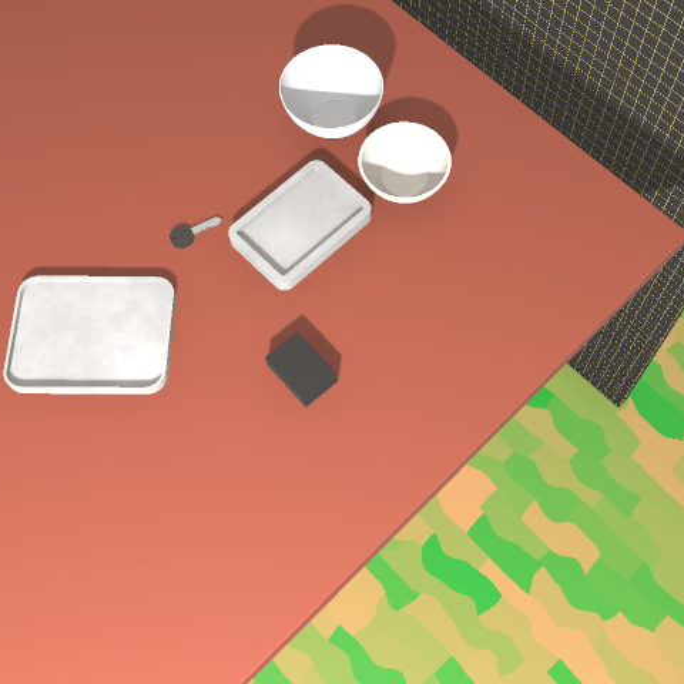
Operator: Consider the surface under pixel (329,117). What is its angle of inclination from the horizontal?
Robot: 0 degrees
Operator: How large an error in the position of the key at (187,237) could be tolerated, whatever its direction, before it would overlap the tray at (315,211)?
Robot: 1.8 cm
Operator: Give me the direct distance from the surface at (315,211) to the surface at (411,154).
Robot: 11.8 cm
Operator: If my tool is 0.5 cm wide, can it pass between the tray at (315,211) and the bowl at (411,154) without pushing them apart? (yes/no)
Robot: Yes
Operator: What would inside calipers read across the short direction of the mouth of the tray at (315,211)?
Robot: 6.9 cm
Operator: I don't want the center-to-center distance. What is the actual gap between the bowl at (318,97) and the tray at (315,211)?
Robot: 2.3 cm
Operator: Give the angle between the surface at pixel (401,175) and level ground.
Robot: 0 degrees
